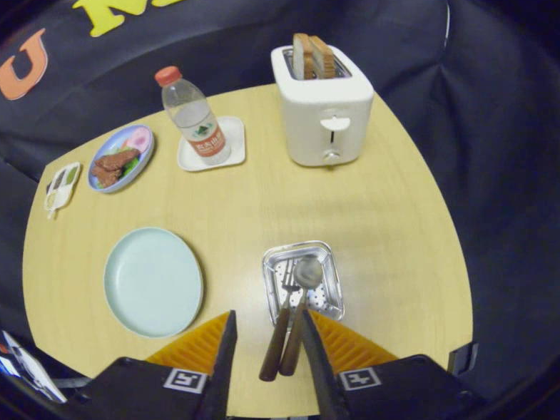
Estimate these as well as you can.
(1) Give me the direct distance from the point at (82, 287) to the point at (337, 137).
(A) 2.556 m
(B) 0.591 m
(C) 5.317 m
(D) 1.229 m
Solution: (B)
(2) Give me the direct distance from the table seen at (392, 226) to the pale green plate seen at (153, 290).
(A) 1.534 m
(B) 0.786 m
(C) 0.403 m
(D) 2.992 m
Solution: (C)
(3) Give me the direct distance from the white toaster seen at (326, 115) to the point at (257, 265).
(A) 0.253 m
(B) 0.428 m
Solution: (A)
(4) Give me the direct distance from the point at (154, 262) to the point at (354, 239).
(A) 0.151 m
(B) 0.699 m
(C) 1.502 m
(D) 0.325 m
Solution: (D)
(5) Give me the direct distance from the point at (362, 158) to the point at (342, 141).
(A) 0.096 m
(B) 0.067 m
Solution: (A)
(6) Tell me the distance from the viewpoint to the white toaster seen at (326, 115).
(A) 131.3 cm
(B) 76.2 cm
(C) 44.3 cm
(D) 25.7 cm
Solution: (D)
